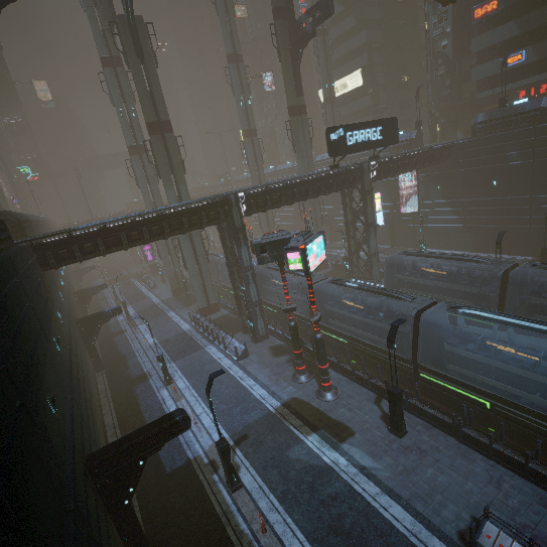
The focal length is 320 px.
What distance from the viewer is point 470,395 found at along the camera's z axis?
14976 millimetres

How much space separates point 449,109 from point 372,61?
15.9m

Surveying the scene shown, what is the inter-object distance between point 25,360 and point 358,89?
204 feet

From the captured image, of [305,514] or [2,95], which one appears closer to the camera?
[305,514]

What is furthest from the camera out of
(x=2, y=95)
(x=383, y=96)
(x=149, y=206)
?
(x=2, y=95)

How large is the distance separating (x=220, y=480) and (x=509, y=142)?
36.9 meters

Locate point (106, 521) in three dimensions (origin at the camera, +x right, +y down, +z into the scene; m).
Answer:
(-5.58, 8.24, 10.12)

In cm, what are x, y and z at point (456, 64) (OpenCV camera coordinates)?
(2358, -2696, 4427)

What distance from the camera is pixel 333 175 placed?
89.3 ft

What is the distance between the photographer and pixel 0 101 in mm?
64342

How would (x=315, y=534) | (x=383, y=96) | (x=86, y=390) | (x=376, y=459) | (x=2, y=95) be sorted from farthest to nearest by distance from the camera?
(x=2, y=95), (x=383, y=96), (x=86, y=390), (x=376, y=459), (x=315, y=534)

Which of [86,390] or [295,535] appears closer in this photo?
[295,535]

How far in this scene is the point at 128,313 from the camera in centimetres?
3686

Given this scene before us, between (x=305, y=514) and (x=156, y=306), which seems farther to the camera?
(x=156, y=306)

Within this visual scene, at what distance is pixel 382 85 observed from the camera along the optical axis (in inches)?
2233

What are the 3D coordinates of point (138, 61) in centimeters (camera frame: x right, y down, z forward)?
(-1148, -1783, 2728)

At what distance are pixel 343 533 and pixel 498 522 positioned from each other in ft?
17.2

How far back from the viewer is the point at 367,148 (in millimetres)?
25813

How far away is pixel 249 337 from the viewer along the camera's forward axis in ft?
90.3

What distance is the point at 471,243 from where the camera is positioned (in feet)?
123

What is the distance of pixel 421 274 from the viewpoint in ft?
78.3

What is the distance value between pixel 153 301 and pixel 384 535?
37788mm

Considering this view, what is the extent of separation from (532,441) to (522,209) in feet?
87.0
